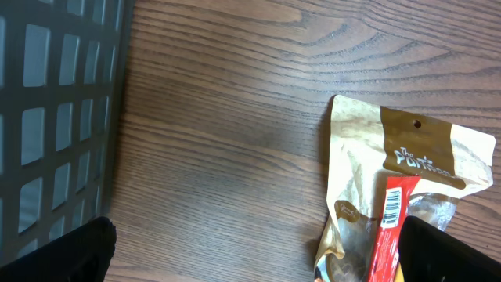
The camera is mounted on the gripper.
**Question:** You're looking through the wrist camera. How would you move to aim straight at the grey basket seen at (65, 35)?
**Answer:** Left: 103 mm, up: 64 mm

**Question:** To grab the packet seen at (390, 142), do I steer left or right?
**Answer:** Right

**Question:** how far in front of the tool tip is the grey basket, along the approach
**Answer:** 81 mm

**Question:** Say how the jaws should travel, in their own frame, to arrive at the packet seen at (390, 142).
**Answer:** Right: 116 mm, down: 21 mm, forward: 119 mm

